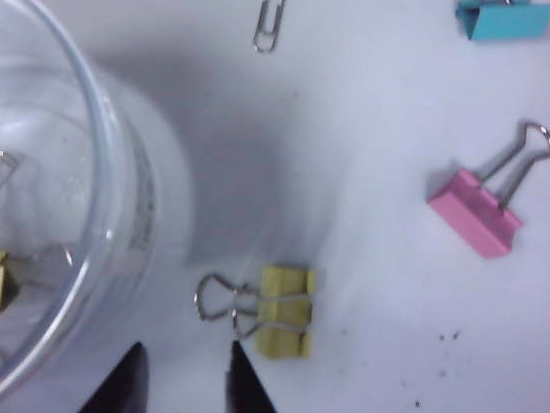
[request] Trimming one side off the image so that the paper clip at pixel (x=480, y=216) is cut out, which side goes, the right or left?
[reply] Right.
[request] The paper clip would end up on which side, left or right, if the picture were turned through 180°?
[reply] Left.
